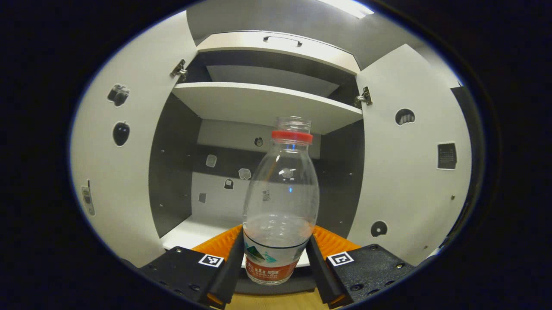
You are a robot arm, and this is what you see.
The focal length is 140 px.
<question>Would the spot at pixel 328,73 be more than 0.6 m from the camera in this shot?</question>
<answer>No</answer>
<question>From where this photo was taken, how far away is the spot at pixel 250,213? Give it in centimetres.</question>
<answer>9.3</answer>
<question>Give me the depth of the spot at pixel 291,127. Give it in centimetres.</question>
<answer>8.7</answer>
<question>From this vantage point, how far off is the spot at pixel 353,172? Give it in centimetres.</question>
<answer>31.1</answer>
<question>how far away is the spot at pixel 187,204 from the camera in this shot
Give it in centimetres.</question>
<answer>41.0</answer>
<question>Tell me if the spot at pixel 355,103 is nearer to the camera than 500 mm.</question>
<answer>Yes</answer>
